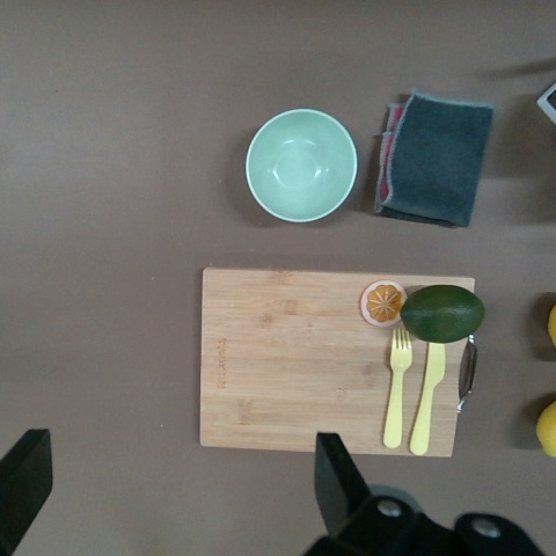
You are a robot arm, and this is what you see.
- the cutting board at (295,367) sideways correction (millimeters): right 115
- the cutting board at (295,367) approach depth from the jaw tips (millimeters): 396
